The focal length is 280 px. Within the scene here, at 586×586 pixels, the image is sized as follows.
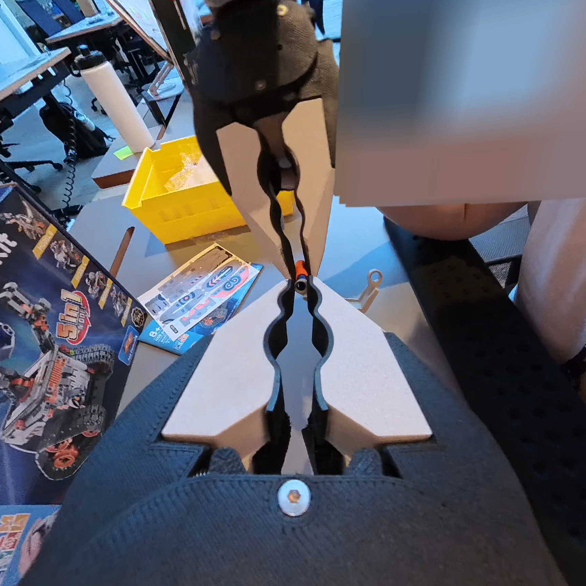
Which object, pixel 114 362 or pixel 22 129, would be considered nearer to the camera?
pixel 114 362

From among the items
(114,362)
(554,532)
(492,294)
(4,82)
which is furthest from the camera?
(4,82)

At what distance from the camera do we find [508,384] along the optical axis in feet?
0.873

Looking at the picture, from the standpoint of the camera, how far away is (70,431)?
0.290 metres

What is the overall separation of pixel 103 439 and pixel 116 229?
69.1 centimetres

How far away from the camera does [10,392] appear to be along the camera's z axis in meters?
0.243

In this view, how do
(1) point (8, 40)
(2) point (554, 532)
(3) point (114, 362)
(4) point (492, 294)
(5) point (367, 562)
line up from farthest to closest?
(1) point (8, 40), (3) point (114, 362), (4) point (492, 294), (2) point (554, 532), (5) point (367, 562)

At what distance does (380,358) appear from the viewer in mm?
83

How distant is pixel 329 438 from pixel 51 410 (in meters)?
0.325

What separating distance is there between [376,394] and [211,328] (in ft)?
1.193

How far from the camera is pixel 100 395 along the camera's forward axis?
1.095ft

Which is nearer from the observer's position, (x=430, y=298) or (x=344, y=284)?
(x=430, y=298)

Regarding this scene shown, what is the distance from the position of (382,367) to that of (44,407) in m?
0.335

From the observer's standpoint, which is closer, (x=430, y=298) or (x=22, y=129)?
(x=430, y=298)

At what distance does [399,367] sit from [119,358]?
40.0 cm

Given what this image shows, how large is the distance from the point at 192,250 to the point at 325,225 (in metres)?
0.428

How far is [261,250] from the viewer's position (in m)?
0.498

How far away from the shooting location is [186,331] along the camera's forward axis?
16.17 inches

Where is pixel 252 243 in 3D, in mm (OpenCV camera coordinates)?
(-72, -90, 512)

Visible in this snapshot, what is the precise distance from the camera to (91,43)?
3.387m

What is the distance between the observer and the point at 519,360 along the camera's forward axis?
0.278m

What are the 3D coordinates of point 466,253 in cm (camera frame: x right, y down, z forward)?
(24.3, -5.6, 37.8)

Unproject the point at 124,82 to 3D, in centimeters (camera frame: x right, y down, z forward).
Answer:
(-236.8, -297.3, 413.0)
